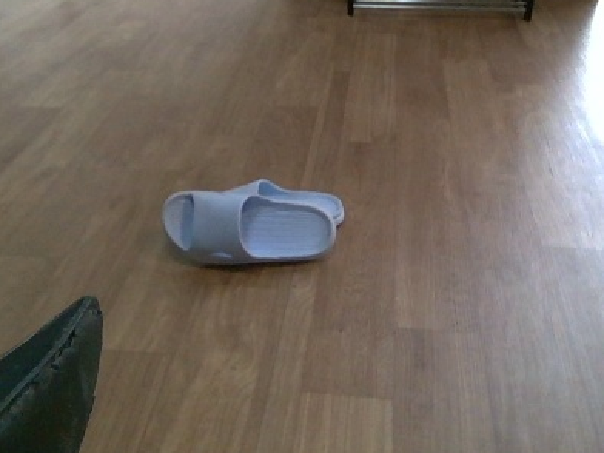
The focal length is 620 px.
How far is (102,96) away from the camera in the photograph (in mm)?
1296

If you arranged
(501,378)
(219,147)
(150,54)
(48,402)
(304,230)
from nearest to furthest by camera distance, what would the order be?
(48,402) → (501,378) → (304,230) → (219,147) → (150,54)

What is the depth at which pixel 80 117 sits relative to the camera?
3.997ft

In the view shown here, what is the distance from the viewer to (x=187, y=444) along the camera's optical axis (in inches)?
25.14

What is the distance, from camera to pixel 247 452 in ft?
2.061

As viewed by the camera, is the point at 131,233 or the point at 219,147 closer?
the point at 131,233

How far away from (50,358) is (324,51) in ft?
4.821

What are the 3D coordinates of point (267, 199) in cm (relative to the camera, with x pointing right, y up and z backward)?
(-4.8, 3.8, -85.5)

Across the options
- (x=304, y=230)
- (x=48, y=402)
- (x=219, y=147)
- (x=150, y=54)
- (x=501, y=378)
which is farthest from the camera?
(x=150, y=54)

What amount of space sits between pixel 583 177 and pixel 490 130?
20.5 centimetres

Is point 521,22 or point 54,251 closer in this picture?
point 54,251

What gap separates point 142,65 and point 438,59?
27.69 inches

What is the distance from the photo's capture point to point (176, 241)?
2.724 ft

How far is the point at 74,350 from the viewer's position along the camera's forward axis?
0.289 feet

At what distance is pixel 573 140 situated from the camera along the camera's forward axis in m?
1.111

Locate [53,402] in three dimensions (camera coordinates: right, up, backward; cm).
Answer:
(-3.3, -2.3, -8.3)

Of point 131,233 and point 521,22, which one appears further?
point 521,22

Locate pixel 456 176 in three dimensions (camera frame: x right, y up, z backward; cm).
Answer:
(25.9, 8.5, -102.3)

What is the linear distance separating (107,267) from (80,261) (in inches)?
1.86

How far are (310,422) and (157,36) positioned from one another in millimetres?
1238

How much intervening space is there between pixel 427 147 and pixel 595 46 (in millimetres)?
707

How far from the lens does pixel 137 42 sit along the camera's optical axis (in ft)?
5.119

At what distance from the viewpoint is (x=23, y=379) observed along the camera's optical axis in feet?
0.256
